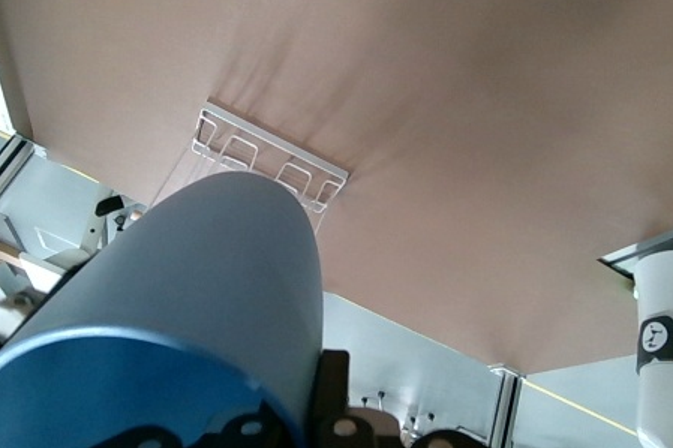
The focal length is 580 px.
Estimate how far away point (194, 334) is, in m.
0.116
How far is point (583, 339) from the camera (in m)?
1.049
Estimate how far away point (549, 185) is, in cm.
71.0
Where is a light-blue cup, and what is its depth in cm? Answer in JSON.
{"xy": [189, 324], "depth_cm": 11.8}
